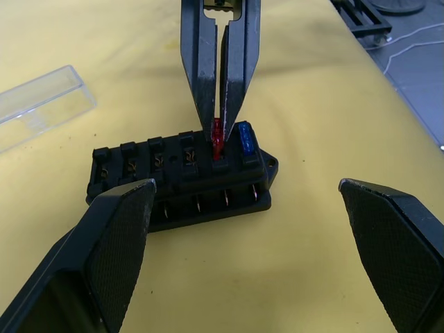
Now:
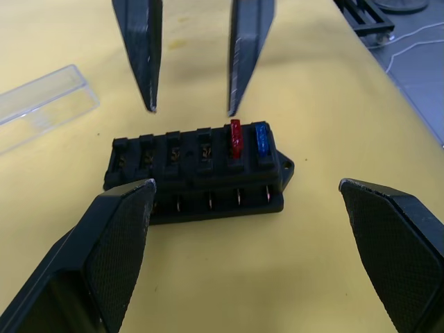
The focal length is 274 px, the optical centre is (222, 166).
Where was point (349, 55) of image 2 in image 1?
[345, 57]
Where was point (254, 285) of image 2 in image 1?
[247, 285]
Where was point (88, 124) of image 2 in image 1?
[85, 125]
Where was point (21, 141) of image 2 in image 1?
[18, 142]
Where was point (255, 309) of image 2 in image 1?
[248, 308]
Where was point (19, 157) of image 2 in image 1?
[16, 157]
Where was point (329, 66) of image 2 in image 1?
[324, 68]
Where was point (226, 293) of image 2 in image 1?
[220, 292]
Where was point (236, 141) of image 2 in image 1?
moved
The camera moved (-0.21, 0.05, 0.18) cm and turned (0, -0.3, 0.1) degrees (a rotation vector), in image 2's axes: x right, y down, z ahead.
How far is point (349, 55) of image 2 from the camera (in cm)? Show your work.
In image 1: (345, 57)
Lens distortion: small
With the camera's turn undone = (345, 57) rotated by (0, 0.3, -0.1) degrees = (347, 57)
Disparity in x = 347 - 349 = -2 px, too small to triangulate
Depth ≈ 21.9 cm
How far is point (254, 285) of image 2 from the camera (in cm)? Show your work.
In image 1: (247, 285)
Lens distortion: small
With the camera's turn undone = (247, 285) rotated by (0, 0.3, -0.1) degrees = (249, 285)
Disparity in x = 249 - 254 = -5 px, too small to triangulate
Depth ≈ 12.4 cm
